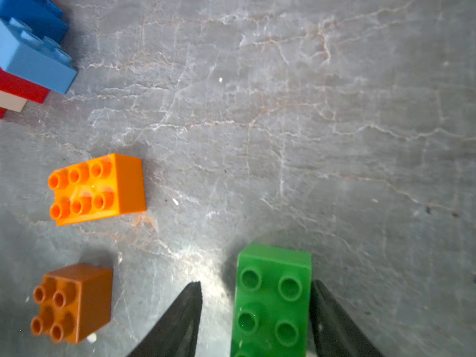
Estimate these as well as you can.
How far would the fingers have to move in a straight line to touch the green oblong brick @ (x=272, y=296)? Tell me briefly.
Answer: Distance is 0.6 in.
